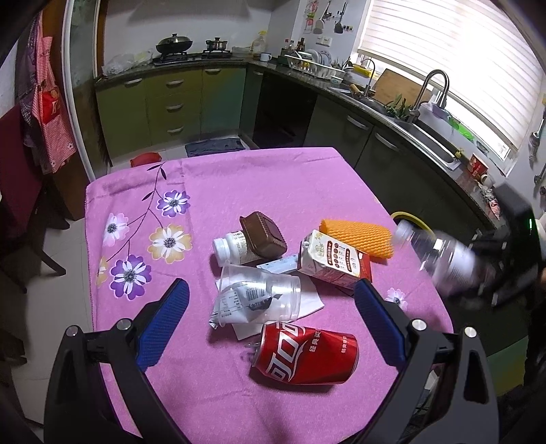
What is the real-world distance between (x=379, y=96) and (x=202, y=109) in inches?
55.73

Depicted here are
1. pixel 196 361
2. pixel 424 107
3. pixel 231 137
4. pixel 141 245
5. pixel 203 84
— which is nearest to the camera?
pixel 196 361

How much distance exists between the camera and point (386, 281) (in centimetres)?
32.8

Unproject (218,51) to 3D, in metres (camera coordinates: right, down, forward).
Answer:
(-0.475, -1.564, 1.390)

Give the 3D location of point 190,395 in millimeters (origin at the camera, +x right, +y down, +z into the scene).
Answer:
(-96, 205, 174)

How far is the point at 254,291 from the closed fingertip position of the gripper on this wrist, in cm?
9.4

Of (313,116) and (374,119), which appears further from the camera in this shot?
(313,116)

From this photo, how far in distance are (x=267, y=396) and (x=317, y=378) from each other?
6.8 cm

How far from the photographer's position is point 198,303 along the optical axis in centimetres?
25.6

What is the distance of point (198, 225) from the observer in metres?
0.336

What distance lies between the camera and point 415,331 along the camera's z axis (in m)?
0.061

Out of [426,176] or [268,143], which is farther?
[268,143]

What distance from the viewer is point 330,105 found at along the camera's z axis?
0.977m

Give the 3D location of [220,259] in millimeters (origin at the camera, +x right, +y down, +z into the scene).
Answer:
(-68, 48, 274)

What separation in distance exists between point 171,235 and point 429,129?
57.83 inches

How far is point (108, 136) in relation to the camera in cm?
122.2

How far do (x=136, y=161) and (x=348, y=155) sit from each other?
139.5cm

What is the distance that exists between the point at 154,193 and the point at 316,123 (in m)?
1.041

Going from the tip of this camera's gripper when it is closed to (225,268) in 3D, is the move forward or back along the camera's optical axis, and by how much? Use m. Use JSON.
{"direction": "forward", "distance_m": 0.107}

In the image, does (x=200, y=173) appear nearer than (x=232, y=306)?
No

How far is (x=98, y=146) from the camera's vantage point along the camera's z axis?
44.00 inches

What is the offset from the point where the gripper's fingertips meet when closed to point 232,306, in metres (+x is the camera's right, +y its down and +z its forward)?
(-0.043, 0.056, 0.086)

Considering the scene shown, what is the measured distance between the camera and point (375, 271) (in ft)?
1.111

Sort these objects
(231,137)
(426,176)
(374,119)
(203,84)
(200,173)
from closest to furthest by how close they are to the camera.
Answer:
(200,173), (426,176), (374,119), (203,84), (231,137)

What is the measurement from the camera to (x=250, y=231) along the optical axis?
0.285 m

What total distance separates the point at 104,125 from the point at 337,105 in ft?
5.529

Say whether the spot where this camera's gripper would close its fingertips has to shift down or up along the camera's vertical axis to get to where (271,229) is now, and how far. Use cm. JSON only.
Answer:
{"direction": "up", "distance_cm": 2.6}
